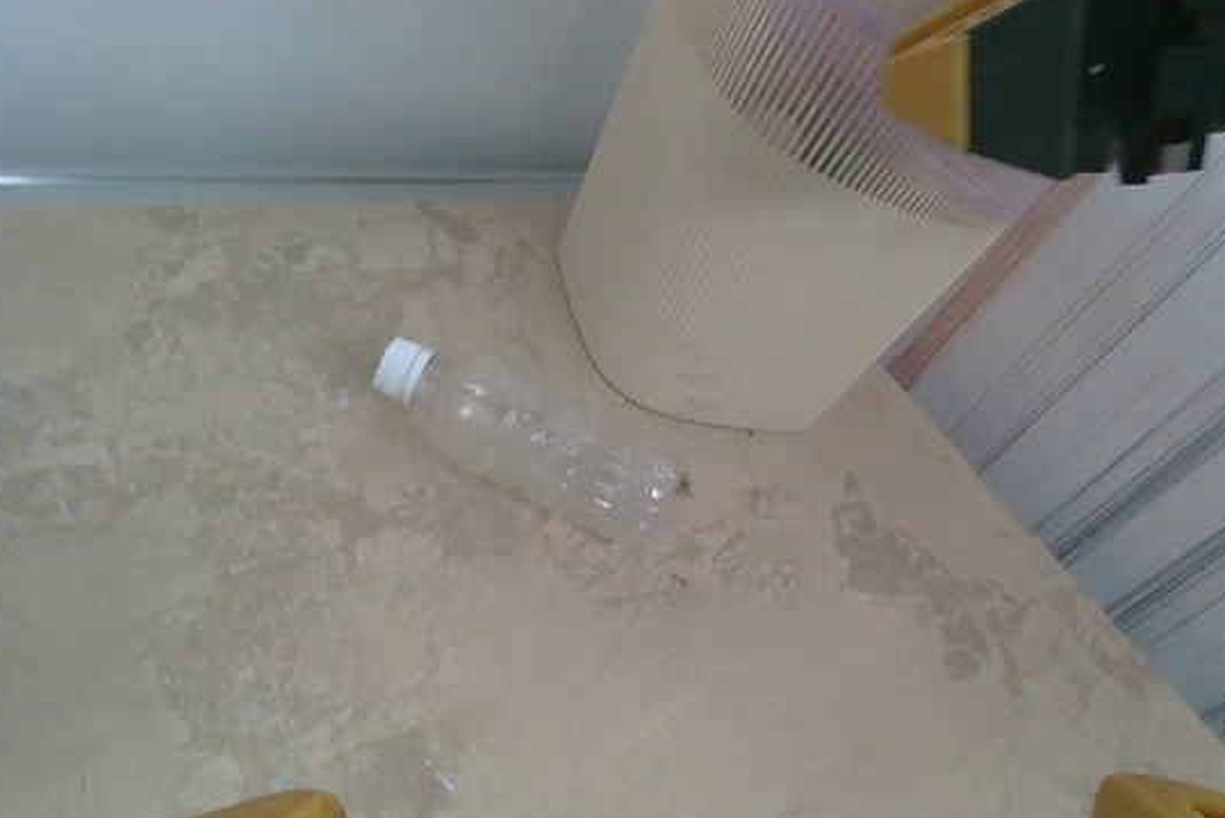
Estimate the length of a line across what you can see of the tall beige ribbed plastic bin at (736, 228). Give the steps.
Actual size: about 28.4 cm
Edge pixels: (579, 193), (1043, 193)
Apparent size = 1043 - 579 = 464 px
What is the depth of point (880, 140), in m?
0.443
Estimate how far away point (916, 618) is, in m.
0.594
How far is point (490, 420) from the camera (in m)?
0.448
